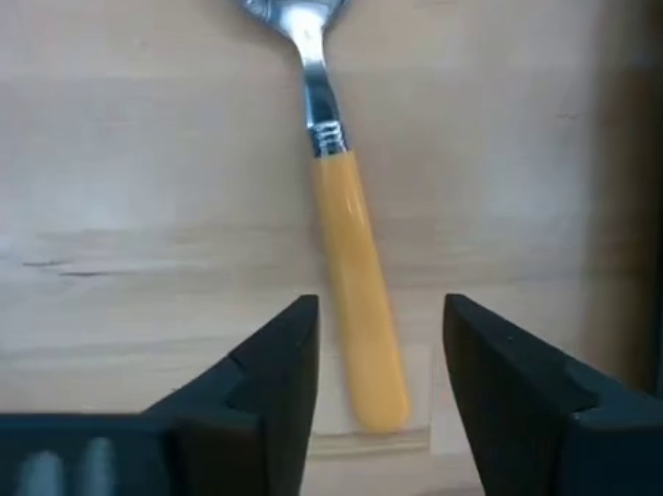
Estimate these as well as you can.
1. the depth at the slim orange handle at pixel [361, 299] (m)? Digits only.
0.157
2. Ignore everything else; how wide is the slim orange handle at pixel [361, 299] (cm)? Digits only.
1.7
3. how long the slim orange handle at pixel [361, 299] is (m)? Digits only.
0.097
